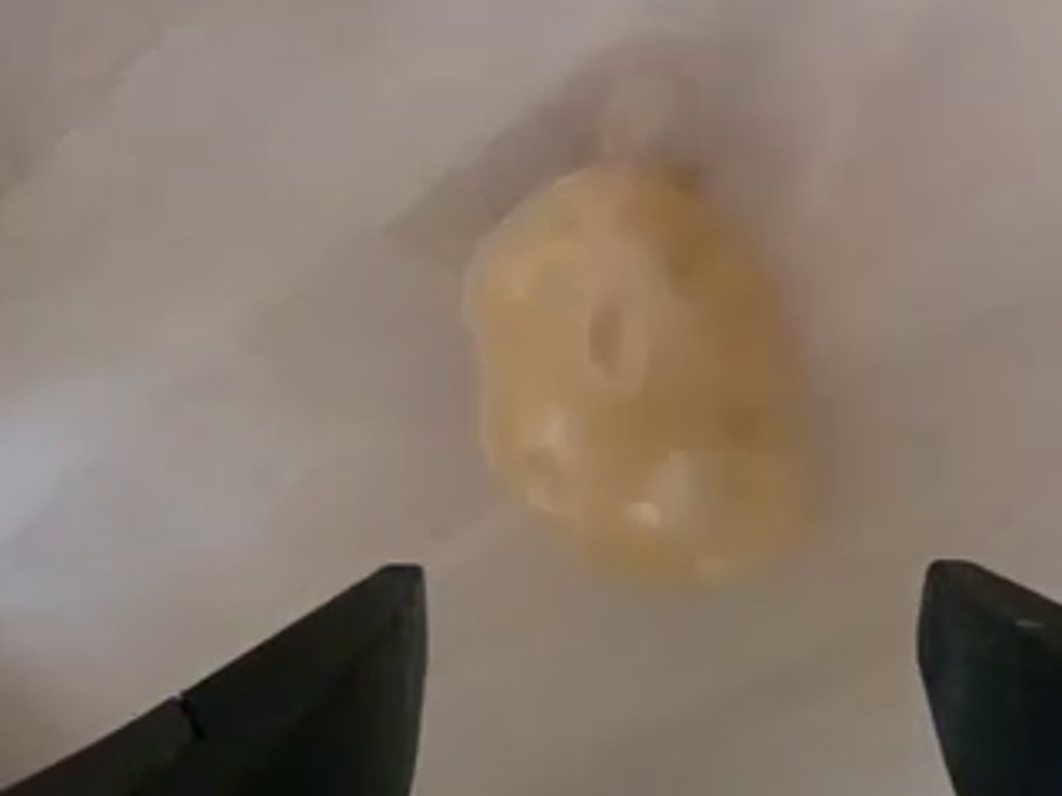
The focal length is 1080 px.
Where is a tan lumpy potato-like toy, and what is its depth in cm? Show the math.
Location: (637, 361)
Opposite edges: (607, 163), (659, 576)
Size in pixels = sqrt((659 - 607)**2 + (576 - 163)**2) = 416 px
Actual size ~ 5.4 cm
Depth = focal length * actual size / size in pixels = 1080 * 5.4 / 416 = 14.0 cm
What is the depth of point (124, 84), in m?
0.170
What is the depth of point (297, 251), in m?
0.170
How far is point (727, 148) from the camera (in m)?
0.150
